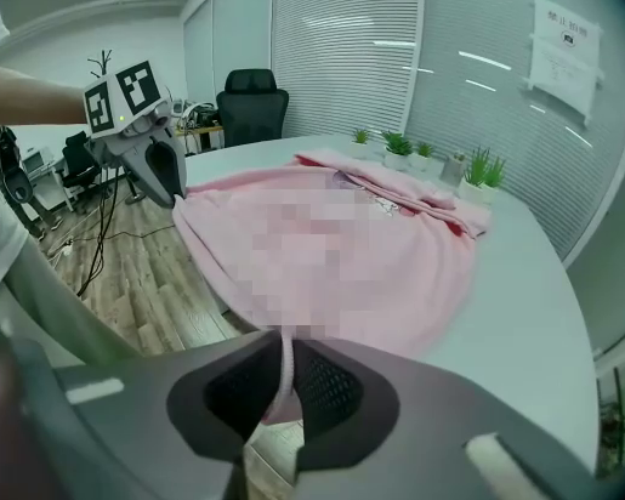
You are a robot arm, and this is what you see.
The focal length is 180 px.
### From where this photo was taken, how far away is the spot at pixel <268, 354>?
Roughly 9 cm.

### What's the distance from my viewpoint to the spot at pixel <132, 189>?
Roughly 153 cm.

### How far is it from the spot at pixel <152, 221> over to the spot at pixel <414, 244>?
Close to 201 cm.

### Tell me the distance from the viewpoint to the spot at pixel <152, 221>.
I'd estimate 134 cm.

### Tell me if the spot at pixel <414, 244> is nearer to the camera than 11 cm.
Nope

